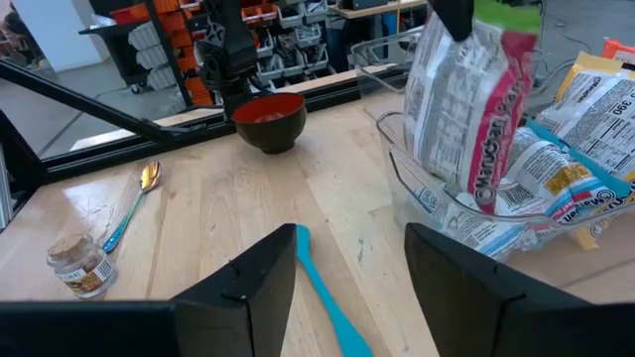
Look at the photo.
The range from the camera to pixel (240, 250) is 33.8 centimetres.
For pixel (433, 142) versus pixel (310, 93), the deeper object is pixel (310, 93).
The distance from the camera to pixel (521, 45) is 19.1 centimetres.
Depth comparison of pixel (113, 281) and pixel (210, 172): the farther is pixel (210, 172).
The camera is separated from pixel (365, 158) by 44.7 centimetres.
